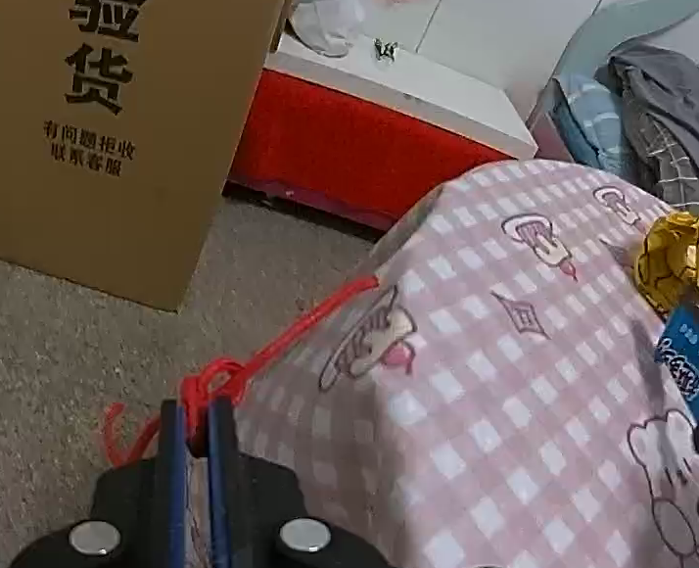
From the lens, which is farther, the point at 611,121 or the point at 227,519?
the point at 611,121

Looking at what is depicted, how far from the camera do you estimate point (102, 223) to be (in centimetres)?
94.8

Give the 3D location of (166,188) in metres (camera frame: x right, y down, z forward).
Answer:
(-0.285, -0.151, 0.910)

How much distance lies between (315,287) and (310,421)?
1053mm

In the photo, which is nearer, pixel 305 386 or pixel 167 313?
pixel 305 386

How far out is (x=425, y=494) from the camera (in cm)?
18.6

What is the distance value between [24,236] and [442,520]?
1.00m

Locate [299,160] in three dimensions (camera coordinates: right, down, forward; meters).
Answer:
(-0.106, -0.270, 1.302)

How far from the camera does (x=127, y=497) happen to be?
0.277 ft

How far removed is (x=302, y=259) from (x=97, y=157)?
576 mm

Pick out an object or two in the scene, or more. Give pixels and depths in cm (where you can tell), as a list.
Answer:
- tall cardboard box [125,52]: 74.5 cm
- knotted red string [287,342]

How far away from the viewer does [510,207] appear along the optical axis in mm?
349

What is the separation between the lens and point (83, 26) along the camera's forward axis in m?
0.71

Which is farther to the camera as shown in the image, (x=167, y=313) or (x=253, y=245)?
(x=253, y=245)

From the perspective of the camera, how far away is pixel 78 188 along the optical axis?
0.90m

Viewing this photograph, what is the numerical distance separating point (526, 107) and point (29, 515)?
59.84 inches

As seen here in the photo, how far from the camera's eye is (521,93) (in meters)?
1.56

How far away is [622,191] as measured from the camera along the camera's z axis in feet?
1.50
